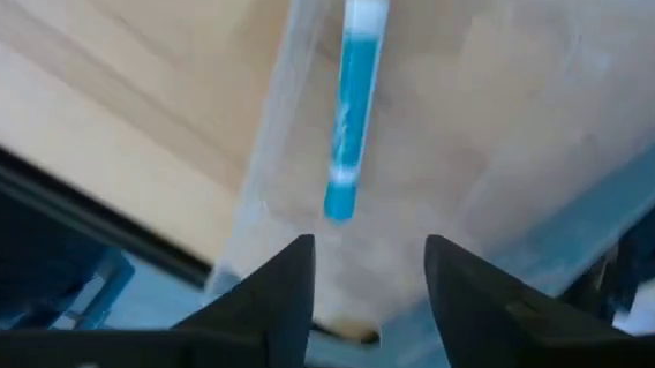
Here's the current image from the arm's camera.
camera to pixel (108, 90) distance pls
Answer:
Looks like 20.6 centimeters.
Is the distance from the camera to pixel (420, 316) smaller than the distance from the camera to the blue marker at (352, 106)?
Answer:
no
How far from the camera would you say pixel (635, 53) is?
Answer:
It's 17.2 centimeters away.
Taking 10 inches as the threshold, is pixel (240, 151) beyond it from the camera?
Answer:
no
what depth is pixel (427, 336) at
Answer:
Looks like 28.6 centimeters.
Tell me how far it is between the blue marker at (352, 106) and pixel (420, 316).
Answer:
approx 18.8 centimeters
